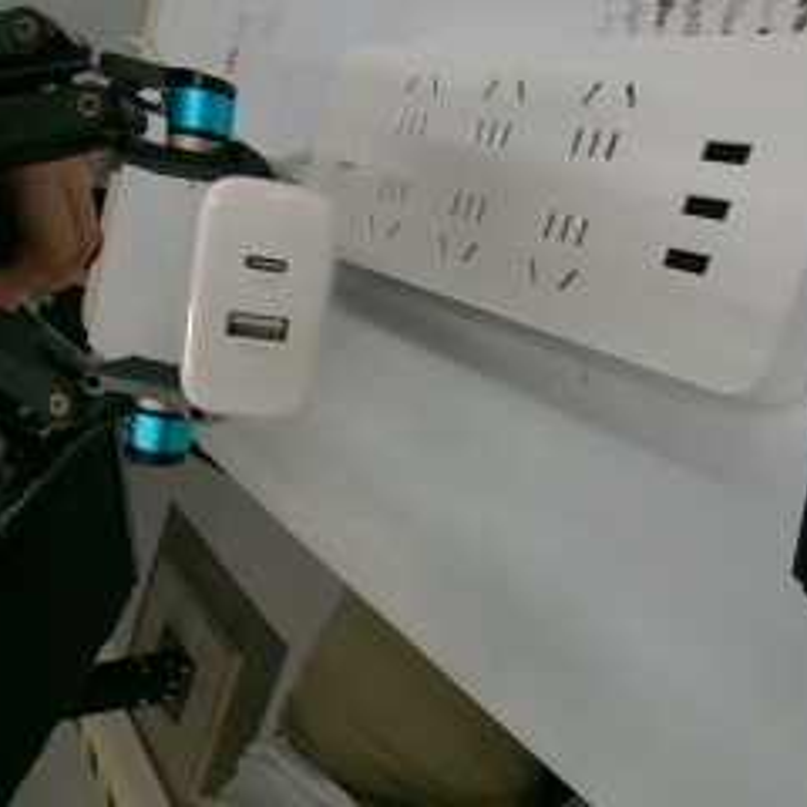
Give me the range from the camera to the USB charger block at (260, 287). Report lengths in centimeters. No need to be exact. 14 centimeters.
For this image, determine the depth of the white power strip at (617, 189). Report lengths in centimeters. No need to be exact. 20 centimeters.
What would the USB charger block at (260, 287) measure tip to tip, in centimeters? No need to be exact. 5 centimeters.
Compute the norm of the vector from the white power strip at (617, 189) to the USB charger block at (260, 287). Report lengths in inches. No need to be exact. 4 inches.
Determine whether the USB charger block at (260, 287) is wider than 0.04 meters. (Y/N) N.
